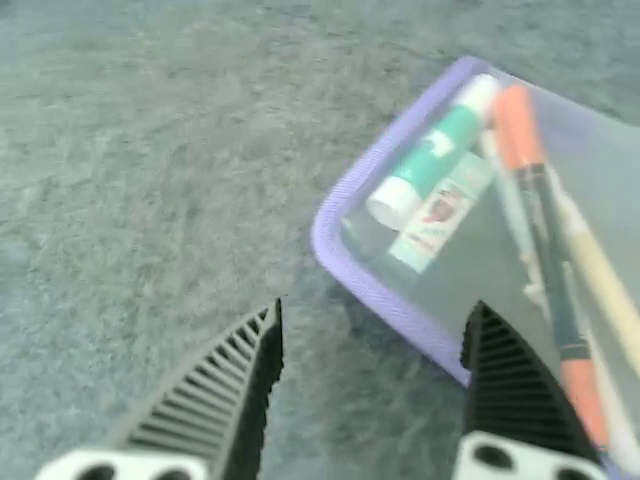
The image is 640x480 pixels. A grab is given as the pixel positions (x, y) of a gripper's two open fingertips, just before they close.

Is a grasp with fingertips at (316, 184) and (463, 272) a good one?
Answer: Yes

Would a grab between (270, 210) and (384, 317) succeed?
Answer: No

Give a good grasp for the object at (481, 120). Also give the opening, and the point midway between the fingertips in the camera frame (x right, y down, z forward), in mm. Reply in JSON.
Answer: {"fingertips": [[362, 135], [501, 214]], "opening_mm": 72, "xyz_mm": [49, -31, 203]}

